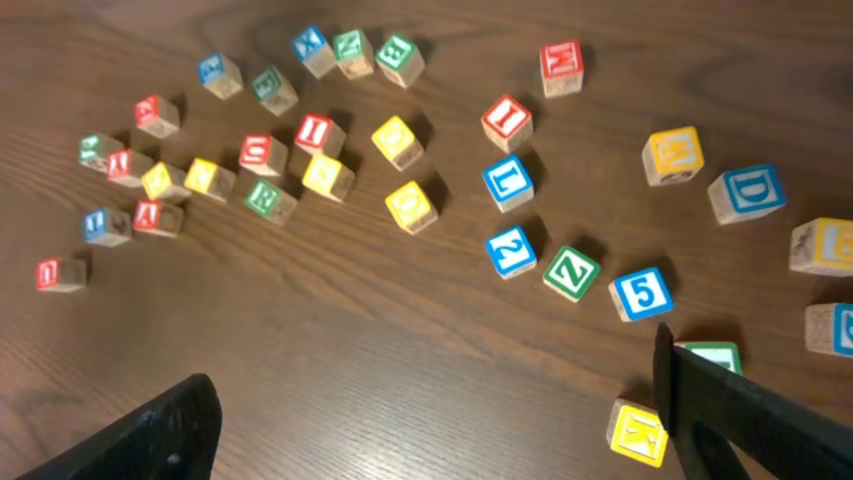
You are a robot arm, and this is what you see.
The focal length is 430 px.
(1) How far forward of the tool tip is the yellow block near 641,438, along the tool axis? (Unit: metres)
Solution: 0.127 metres from the fingertips.
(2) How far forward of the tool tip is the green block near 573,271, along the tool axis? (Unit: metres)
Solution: 0.198 metres from the fingertips.
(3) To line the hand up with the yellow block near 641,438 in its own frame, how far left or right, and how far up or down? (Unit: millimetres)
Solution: The sideways and vertical offset from the gripper's axis to the yellow block near 641,438 is 140 millimetres right and 160 millimetres down.
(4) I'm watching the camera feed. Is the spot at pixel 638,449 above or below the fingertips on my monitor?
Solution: In the photo, the spot at pixel 638,449 is below the fingertips.
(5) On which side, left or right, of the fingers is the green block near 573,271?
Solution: Looks like right.
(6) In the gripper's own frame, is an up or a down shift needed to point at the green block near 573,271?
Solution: To aim directly at the green block near 573,271, the end effector must shift, in its own frame, down.
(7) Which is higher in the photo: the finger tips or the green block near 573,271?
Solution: The green block near 573,271 is higher in the photo.
